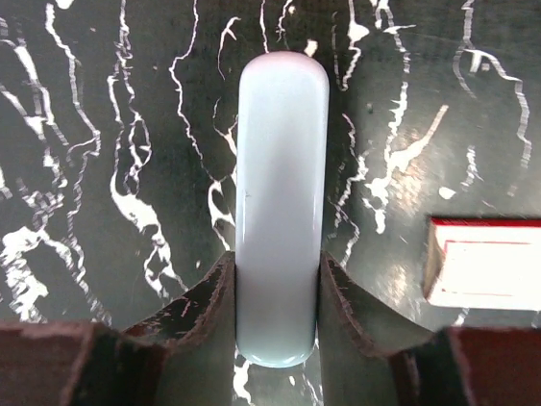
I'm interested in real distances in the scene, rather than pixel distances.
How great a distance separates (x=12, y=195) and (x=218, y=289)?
17.9 cm

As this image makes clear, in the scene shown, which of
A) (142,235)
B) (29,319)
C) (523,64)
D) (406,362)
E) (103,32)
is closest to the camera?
(406,362)

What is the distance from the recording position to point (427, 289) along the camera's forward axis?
180 mm

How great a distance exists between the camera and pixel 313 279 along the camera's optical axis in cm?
12.0

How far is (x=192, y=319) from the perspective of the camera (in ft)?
0.271

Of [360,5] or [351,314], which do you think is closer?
[351,314]

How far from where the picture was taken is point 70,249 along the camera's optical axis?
0.723ft

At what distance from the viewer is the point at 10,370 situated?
0.032 meters

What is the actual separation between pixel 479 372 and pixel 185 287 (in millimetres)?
193

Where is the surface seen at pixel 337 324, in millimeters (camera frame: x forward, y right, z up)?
(88, 16, -29)

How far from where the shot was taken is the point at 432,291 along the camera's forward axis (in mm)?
174

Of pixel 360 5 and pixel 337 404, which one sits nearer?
pixel 337 404

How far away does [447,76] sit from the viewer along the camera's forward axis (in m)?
0.161

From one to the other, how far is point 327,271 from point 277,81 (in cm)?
6.0

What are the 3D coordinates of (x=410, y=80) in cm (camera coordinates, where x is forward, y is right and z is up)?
(16.4, 6.2, 5.4)

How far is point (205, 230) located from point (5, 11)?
148 mm

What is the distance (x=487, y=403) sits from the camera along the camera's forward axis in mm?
31

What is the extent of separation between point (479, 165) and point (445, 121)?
2.6 centimetres

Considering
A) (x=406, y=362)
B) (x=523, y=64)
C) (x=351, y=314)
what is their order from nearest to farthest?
1. (x=406, y=362)
2. (x=351, y=314)
3. (x=523, y=64)

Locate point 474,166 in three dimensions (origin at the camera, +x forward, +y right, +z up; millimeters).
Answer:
(167, 92, 16)

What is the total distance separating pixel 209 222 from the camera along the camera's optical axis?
0.199 meters

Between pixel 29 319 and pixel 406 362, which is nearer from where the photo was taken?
pixel 406 362
